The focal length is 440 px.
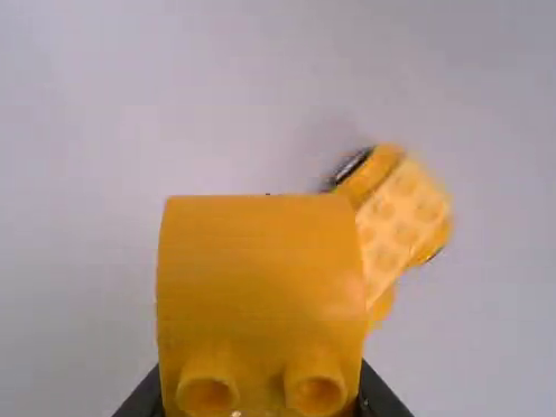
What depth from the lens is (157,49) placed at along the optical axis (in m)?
0.218

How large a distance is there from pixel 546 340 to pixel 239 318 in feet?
0.852

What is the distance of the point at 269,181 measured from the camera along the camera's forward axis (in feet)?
0.743

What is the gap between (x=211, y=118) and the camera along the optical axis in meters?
0.222

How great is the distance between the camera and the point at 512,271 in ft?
0.859

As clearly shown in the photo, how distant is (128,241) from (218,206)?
0.136 metres

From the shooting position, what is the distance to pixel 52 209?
0.638 feet

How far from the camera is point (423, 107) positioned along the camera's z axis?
0.850ft

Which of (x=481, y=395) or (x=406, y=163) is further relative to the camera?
(x=481, y=395)

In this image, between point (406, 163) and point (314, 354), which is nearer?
point (314, 354)

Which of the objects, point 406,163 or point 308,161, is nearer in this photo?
point 406,163

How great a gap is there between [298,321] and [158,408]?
0.087 feet

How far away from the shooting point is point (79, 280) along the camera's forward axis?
0.637ft

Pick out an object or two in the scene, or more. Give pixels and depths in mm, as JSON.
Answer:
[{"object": "yellow block", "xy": [259, 269], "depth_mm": 73}]

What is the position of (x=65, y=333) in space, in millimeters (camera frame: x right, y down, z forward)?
(-95, 56, 189)

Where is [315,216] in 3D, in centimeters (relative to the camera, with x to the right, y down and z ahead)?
(0.7, 0.2, 8.1)

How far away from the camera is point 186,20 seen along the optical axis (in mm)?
225

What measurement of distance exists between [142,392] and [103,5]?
204 mm
